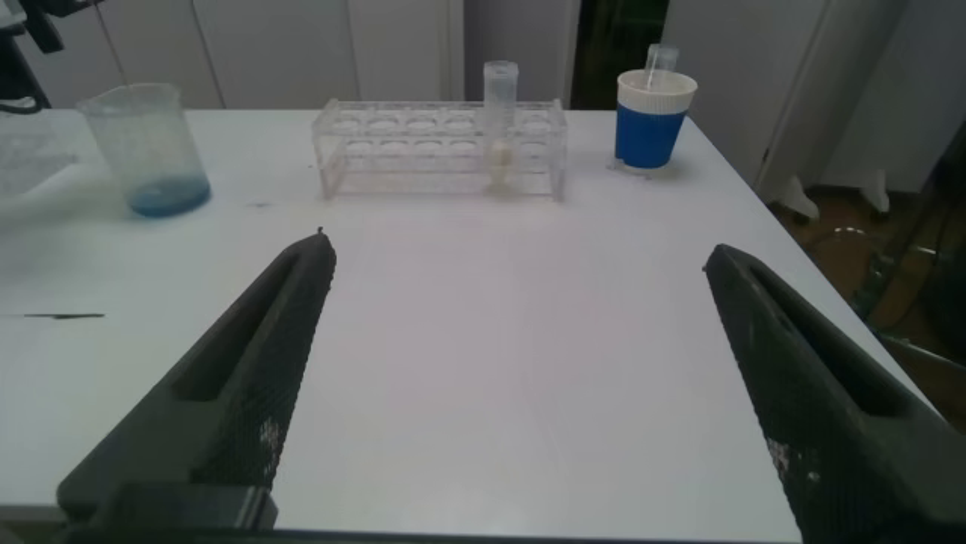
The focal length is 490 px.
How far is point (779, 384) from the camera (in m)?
0.091
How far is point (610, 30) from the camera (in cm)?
243.1
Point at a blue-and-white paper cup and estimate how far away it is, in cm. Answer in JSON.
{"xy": [652, 111], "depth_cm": 47.9}
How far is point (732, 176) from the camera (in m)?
0.519
